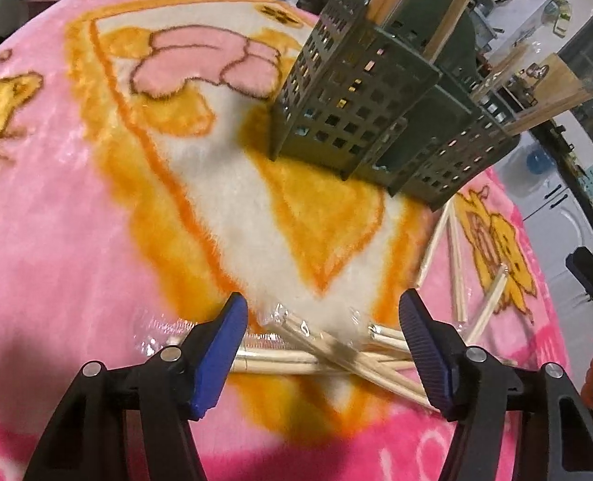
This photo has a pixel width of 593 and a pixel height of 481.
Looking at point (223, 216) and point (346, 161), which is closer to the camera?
point (223, 216)

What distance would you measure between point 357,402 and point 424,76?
187 millimetres

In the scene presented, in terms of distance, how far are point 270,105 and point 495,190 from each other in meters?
0.370

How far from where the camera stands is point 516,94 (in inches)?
52.73

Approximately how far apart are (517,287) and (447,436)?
0.814ft

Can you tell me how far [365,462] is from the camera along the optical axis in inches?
4.42

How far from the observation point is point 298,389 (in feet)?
0.399

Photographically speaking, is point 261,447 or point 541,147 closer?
point 261,447

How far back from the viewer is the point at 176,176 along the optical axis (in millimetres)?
147

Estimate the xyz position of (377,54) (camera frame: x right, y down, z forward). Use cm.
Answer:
(4.3, -10.1, 12.9)

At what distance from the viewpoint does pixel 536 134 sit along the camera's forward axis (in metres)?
1.080

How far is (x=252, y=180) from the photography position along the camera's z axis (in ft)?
0.561

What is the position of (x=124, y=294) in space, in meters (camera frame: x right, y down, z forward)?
(-0.074, 0.024, 0.106)

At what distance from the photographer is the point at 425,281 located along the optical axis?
7.91 inches

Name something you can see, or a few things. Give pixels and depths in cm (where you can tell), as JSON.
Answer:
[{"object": "pink bear blanket", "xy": [62, 235]}, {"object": "dark green slotted utensil holder", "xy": [366, 117], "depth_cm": 16.9}]

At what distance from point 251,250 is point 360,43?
0.406ft

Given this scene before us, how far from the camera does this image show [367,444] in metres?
0.118

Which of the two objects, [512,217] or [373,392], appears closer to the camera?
[373,392]
